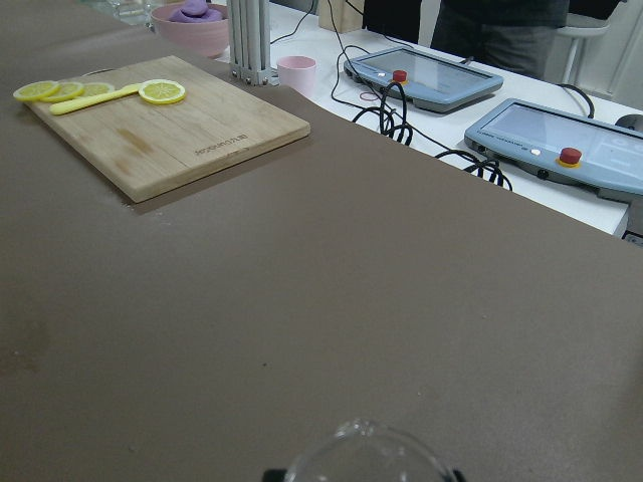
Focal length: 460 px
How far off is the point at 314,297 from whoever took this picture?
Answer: 0.374 m
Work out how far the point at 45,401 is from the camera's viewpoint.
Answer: 0.293 m
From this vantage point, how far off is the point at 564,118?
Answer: 0.850 m
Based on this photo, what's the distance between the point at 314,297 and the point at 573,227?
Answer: 0.278 m
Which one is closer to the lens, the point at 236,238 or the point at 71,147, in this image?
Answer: the point at 236,238
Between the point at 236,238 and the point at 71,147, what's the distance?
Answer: 0.269 m
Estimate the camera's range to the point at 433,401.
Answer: 0.305 m
